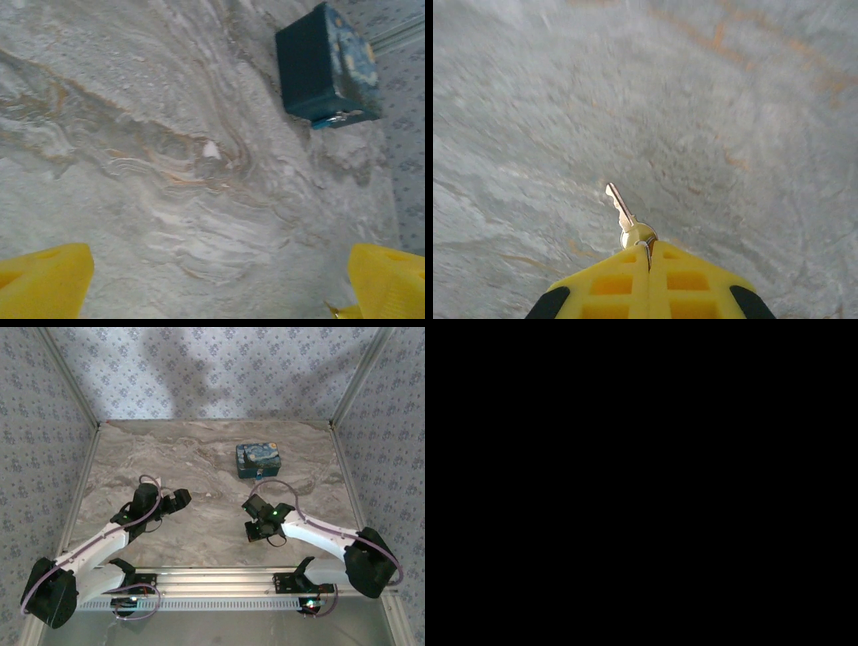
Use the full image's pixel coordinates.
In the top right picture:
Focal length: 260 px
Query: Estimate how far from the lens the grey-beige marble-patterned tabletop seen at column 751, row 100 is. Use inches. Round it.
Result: 4
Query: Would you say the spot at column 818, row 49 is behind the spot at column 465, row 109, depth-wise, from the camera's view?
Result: No
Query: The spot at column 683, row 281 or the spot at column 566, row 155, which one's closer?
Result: spot at column 683, row 281
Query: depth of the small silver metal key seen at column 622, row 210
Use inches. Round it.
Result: 5
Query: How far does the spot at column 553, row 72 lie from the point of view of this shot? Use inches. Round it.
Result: 4
